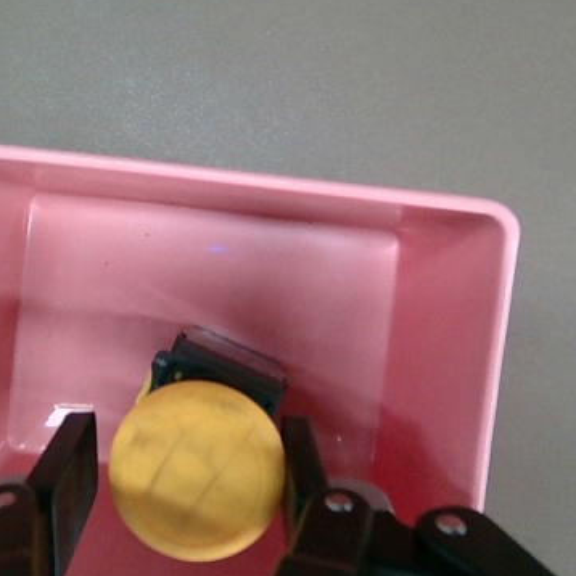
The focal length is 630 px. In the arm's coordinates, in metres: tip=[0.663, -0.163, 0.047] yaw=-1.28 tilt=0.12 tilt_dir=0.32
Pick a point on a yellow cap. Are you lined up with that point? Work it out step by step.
Yellow cap: at (198, 459)
Going straight down, the gripper lands at: (191, 451)
Offset right in the picture ≈ 0.003 m
Offset up in the picture ≈ 0.011 m
Picture right, in the arm's axes = (cos(yaw), sin(yaw)) = (cos(-1.28), sin(-1.28)) = (0.287, -0.958)
Picture up, in the arm's axes = (-sin(yaw), cos(yaw)) = (0.958, 0.287)
Move = offset right · picture right + offset up · picture up = 0.003 · (0.287, -0.958) + 0.011 · (0.958, 0.287) = (0.011, 0.000) m
Target = tip + move = (0.663, -0.163) + (0.011, 0.000) = (0.674, -0.163) m
Length of the move = √(0.011² + 0.000²) = 0.011 m
Lined up (within 0.02 m)? 0.011 < 0.02, so yes
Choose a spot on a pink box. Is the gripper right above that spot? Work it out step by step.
Pink box: at (47, 271)
Going straight down, the gripper lands at: (191, 451)
Offset right in the picture ≈ -0.051 m
Offset up in the picture ≈ 0.045 m
Picture right, in the arm's axes = (cos(yaw), sin(yaw)) = (cos(-1.28), sin(-1.28)) = (0.287, -0.958)
Picture up, in the arm's axes = (-sin(yaw), cos(yaw)) = (0.958, 0.287)
Move = offset right · picture right + offset up · picture up = -0.051 · (0.287, -0.958) + 0.045 · (0.958, 0.287) = (0.028, 0.062) m
Target = tip + move = (0.663, -0.163) + (0.028, 0.062) = (0.691, -0.101) m
Length of the move = √(0.028² + 0.062²) = 0.068 m
Lined up (within 0.02 m)? 0.068 ≥ 0.02, so no
